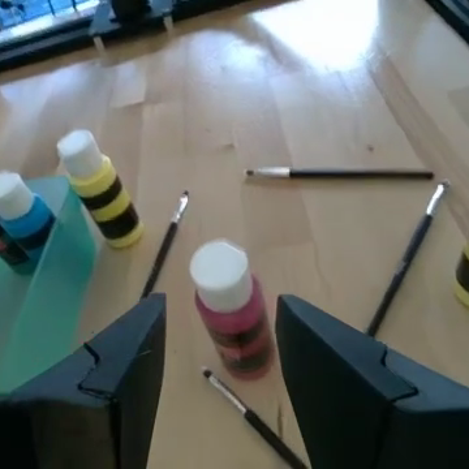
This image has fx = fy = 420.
> Planning a pinch grasp on the small pink bottle @ (227,293): how wide is it?
3.0 cm or so.
